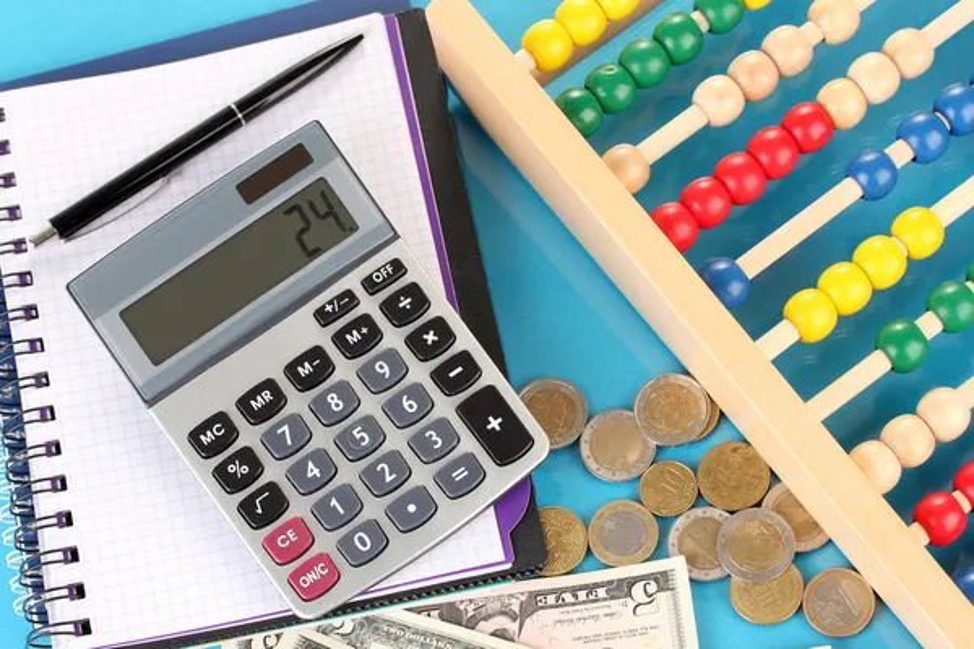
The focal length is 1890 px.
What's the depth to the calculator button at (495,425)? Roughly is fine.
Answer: about 0.58 m
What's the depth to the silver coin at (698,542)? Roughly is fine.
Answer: about 0.65 m
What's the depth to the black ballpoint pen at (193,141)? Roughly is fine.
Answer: about 0.61 m
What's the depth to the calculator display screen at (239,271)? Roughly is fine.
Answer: about 0.58 m
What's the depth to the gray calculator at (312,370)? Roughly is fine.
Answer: about 0.58 m
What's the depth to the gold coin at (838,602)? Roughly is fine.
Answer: about 0.64 m
